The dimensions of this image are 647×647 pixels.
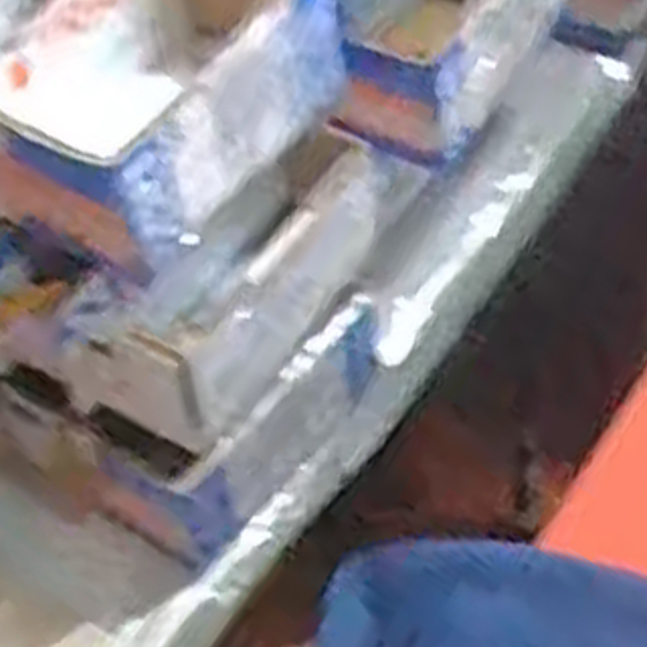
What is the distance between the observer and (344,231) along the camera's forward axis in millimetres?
713

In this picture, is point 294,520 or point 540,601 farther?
point 294,520

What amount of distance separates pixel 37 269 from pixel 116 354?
5.3 cm

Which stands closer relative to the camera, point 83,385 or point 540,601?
point 540,601

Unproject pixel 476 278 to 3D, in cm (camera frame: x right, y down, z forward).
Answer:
(9.4, -2.8, 88.8)

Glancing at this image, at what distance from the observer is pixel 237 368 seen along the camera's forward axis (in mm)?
671

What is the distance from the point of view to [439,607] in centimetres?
53.5

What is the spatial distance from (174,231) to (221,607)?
8.83 inches

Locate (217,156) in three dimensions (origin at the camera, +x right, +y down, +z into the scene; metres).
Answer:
(-0.047, -0.073, 0.646)

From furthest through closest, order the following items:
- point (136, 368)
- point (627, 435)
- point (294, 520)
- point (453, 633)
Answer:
point (294, 520), point (136, 368), point (627, 435), point (453, 633)

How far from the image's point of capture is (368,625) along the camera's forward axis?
551 millimetres

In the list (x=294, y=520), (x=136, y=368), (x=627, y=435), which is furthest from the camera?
(x=294, y=520)

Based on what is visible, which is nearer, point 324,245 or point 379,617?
point 379,617

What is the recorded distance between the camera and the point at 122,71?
71.5 cm

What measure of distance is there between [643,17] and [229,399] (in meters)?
0.448

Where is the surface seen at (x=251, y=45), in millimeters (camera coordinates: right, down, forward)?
(-31, -119, 635)

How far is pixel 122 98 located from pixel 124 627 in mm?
262

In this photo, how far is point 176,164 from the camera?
61.9 centimetres

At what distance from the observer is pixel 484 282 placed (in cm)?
89.8

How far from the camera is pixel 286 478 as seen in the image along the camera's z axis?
2.494ft

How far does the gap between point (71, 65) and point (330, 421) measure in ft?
0.748

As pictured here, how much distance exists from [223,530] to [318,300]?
0.126 metres

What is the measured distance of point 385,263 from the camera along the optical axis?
84.7 cm
